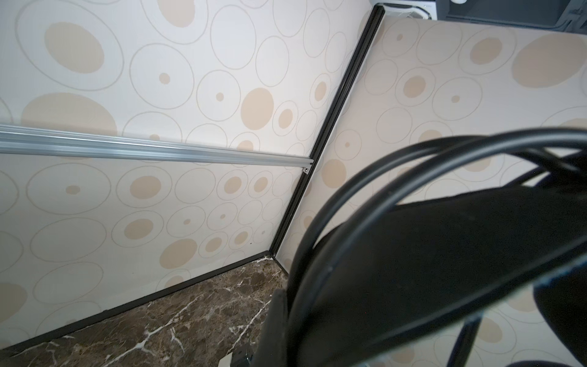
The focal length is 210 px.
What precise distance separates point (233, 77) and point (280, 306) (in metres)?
0.482

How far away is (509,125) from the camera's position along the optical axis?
0.482 m

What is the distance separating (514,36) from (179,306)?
1054 millimetres

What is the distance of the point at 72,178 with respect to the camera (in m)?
0.360

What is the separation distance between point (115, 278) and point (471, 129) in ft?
3.174

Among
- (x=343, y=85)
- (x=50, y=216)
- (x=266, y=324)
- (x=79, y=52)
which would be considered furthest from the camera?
(x=343, y=85)

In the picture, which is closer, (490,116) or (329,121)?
(490,116)

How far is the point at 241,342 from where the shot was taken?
56.9 cm

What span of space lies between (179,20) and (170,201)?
0.361m

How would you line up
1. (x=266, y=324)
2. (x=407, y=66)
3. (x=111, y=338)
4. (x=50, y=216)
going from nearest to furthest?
(x=266, y=324) < (x=50, y=216) < (x=111, y=338) < (x=407, y=66)

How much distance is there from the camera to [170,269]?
24.37 inches

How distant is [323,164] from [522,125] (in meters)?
0.530

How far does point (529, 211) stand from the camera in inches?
2.55

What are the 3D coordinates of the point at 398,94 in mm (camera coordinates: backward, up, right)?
(-635, 258, 334)

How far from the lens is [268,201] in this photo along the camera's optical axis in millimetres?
788

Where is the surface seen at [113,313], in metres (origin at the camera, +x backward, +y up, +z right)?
(-0.518, -0.308, -0.450)

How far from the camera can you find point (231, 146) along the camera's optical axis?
54.7 centimetres

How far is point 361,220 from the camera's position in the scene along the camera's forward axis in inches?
2.51

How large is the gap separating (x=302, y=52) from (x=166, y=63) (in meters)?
0.340

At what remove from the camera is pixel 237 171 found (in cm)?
60.9

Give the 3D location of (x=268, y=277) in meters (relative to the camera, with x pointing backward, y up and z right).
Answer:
(-0.799, -0.343, -0.088)

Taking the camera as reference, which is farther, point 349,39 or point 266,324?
point 349,39

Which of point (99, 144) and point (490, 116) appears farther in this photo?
point (490, 116)
